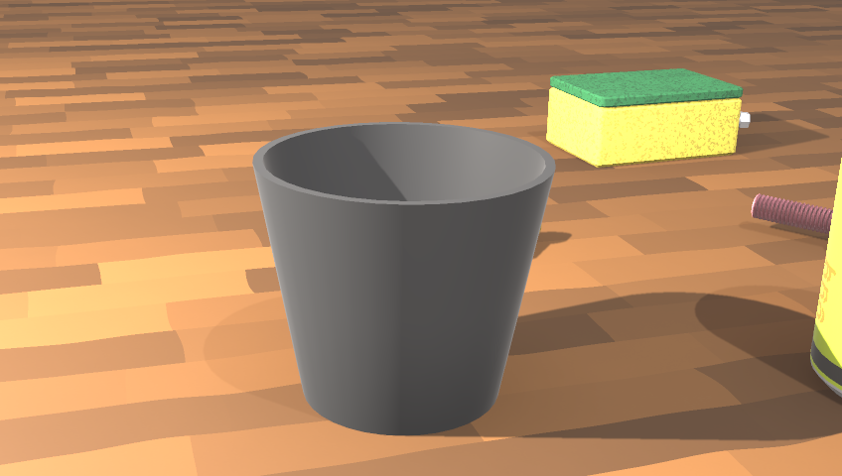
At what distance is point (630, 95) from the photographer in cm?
58.9

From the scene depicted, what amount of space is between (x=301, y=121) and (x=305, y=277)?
1.293 ft

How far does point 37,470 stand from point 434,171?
157 millimetres

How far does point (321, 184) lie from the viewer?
0.354m

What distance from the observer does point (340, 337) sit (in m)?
0.306

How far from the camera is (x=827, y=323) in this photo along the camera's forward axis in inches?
13.60

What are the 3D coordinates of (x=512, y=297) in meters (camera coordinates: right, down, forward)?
(0.027, 0.017, 0.315)

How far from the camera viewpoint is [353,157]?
0.360 metres

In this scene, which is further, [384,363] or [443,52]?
[443,52]

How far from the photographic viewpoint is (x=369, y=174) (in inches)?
14.29

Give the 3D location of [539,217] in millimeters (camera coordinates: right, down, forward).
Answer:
(35, -6, 312)

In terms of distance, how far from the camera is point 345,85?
2.599ft

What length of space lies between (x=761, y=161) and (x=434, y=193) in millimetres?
319

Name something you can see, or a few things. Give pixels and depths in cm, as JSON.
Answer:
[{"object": "sponge", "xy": [642, 116], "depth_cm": 59.5}]

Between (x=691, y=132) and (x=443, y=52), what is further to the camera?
(x=443, y=52)

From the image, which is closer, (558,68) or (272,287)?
(272,287)

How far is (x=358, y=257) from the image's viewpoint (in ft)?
0.950

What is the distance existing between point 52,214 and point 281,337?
180mm
